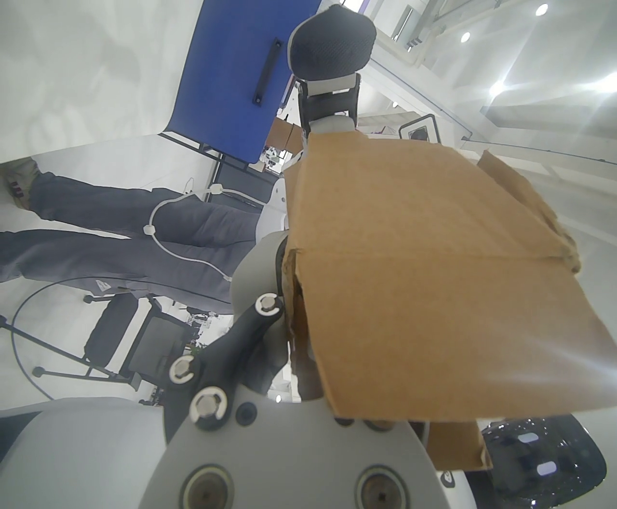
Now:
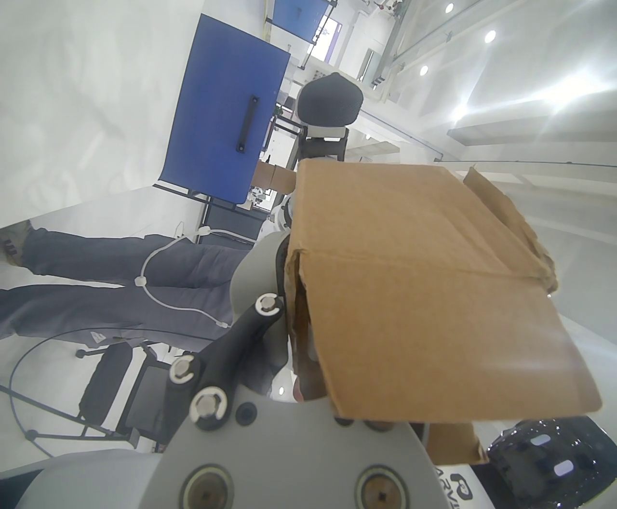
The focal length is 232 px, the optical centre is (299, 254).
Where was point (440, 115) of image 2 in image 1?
[475, 90]
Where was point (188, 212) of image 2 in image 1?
[198, 168]
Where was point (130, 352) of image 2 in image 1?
[135, 302]
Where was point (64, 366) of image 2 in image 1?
[72, 309]
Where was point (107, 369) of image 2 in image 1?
[112, 317]
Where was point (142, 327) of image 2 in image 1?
[147, 280]
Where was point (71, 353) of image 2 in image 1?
[79, 297]
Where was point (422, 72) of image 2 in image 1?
[464, 39]
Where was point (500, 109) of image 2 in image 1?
[540, 92]
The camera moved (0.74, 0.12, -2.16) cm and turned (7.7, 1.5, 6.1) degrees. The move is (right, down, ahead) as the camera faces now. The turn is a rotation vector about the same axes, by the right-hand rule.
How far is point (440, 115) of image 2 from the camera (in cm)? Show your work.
Match in image 1: (475, 90)
Lens distortion: too large to triangulate
Depth by eye ≈ 547.0 cm
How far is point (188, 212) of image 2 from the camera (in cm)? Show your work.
Match in image 1: (198, 168)
Lens distortion: small
Without the rotation = (198, 168) rotated by (-7.7, -1.5, -6.1) degrees = (188, 212)
Parallax in x = 188 - 188 = 0 px, too small to triangulate
Depth by eye ≈ 358.0 cm
